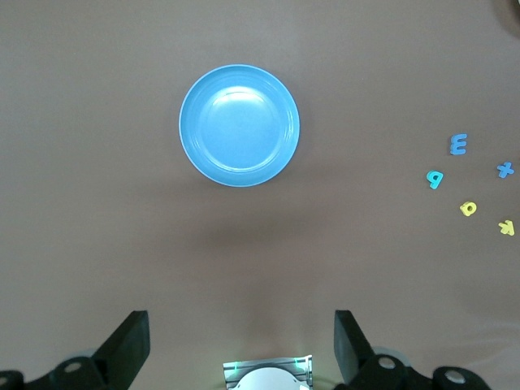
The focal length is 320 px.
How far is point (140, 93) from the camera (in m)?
0.51
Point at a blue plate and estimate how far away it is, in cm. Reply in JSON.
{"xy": [239, 119], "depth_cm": 52.9}
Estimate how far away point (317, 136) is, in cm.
54.9
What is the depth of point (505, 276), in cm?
65.0
